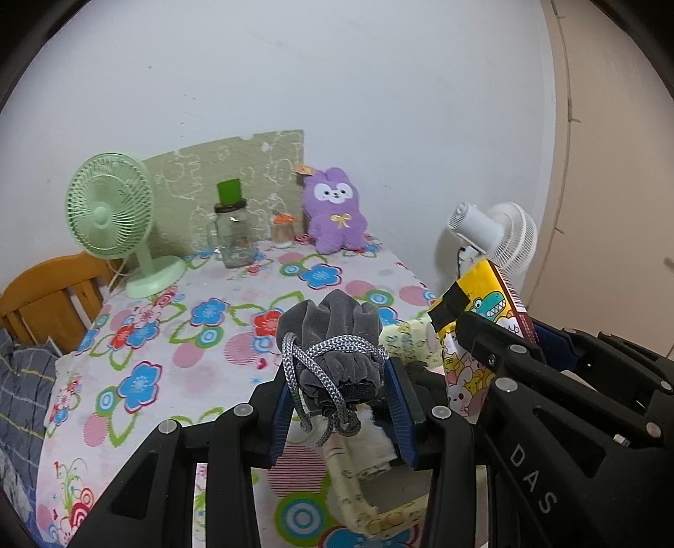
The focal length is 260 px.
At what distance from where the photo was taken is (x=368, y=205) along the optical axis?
0.710 metres

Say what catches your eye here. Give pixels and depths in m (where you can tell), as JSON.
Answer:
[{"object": "grey velvet drawstring pouch", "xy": [333, 337], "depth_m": 0.107}, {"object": "small orange-capped jar", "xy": [282, 230], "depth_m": 0.592}, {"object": "purple plush bunny", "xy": [335, 215], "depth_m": 0.562}, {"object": "wooden chair", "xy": [46, 295]}, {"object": "floral-cloth table", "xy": [169, 337], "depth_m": 0.358}, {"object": "green desk fan", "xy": [114, 219]}]

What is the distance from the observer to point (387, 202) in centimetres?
71.9

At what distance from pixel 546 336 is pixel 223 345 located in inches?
14.73

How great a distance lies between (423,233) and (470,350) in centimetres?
76.9

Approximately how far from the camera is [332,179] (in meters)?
0.593

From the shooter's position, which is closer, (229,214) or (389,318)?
(389,318)

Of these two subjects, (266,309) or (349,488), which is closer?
(349,488)

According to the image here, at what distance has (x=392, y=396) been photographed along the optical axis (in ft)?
0.319

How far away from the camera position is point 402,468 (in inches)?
7.81

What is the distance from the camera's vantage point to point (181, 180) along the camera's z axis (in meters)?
0.518

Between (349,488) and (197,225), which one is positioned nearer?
(349,488)

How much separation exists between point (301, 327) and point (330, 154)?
611 mm

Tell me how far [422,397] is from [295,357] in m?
0.052

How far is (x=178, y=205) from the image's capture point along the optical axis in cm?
54.8

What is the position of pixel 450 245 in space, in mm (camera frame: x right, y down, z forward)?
(404, -181, 873)

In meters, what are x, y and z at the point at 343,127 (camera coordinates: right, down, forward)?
(0.009, -0.430, 0.568)

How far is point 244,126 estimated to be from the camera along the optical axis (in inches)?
19.64
